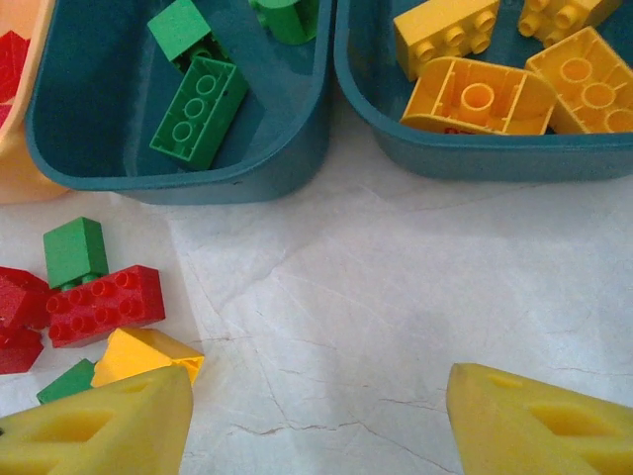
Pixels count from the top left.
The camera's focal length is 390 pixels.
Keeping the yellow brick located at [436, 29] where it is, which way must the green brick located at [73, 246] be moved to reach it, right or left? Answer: right
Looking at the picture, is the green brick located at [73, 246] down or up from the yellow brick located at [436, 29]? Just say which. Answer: down
